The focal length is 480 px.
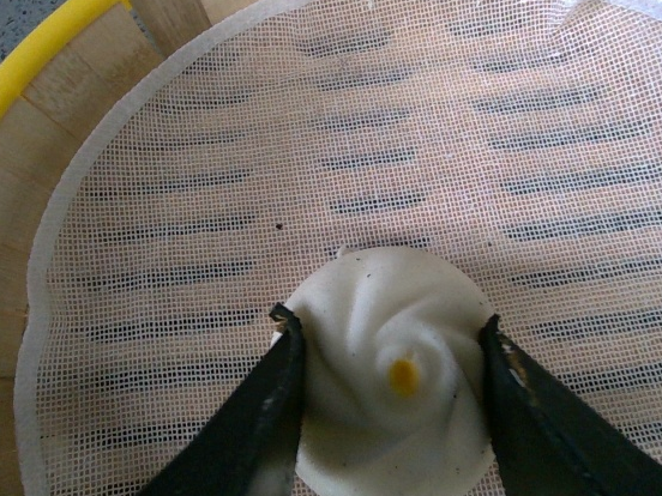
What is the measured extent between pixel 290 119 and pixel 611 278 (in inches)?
3.95

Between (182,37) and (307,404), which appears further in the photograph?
(182,37)

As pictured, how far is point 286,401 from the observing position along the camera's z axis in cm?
7.6

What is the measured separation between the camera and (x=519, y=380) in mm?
76

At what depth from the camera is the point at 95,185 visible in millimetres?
133

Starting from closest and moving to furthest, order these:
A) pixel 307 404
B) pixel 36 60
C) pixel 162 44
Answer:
1. pixel 307 404
2. pixel 36 60
3. pixel 162 44

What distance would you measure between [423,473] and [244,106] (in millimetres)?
111

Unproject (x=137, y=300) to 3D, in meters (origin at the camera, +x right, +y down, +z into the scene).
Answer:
(-0.052, 0.014, 0.129)

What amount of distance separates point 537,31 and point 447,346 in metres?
0.105

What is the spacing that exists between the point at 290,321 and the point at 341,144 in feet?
0.217

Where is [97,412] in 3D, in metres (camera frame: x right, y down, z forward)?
(-0.058, 0.041, 0.121)

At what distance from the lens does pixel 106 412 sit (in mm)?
121

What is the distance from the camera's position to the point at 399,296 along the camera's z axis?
88mm

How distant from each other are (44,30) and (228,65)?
0.048 metres

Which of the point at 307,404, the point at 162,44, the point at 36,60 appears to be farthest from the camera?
the point at 162,44

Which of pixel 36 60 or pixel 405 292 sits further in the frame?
pixel 36 60

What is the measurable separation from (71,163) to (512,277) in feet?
0.402

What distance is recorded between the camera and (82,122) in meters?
0.131

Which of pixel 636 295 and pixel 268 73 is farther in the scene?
pixel 268 73

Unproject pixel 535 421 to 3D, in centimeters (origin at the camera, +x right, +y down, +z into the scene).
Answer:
(3.1, 2.6, 7.1)

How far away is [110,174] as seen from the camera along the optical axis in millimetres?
135

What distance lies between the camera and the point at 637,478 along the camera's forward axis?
0.059 metres

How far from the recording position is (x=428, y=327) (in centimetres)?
8.5
